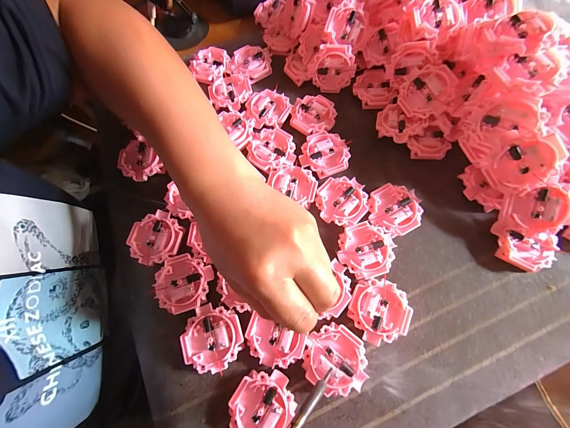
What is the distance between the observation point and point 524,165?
0.705 ft

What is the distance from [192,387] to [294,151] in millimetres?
249

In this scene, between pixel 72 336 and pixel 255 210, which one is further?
pixel 72 336

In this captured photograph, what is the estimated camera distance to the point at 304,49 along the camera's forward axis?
0.311 m

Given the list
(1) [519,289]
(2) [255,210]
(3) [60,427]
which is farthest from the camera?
(1) [519,289]

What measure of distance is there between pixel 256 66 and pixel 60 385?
382 millimetres

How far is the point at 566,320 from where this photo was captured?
9.02 inches

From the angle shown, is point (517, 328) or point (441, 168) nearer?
point (517, 328)

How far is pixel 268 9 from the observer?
1.200ft

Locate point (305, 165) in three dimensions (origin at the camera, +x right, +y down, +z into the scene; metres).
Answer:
(0.022, -0.053, 0.276)

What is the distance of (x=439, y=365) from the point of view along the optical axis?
22.1 cm

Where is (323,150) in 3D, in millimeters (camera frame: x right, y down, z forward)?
(43, -70, 279)

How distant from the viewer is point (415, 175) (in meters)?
0.284

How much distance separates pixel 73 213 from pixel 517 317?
44.5 centimetres

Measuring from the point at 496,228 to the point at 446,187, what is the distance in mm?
61

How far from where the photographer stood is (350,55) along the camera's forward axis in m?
0.288

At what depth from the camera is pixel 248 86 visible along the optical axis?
322 mm

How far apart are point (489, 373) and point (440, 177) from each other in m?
0.188

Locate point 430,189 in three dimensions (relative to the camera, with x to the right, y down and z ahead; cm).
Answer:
(16.0, -2.7, 27.7)

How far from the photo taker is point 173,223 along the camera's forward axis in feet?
0.849

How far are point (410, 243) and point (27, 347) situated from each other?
1.122ft

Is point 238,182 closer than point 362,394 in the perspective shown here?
Yes

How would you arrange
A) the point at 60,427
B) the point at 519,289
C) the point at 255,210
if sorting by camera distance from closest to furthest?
the point at 255,210 < the point at 60,427 < the point at 519,289
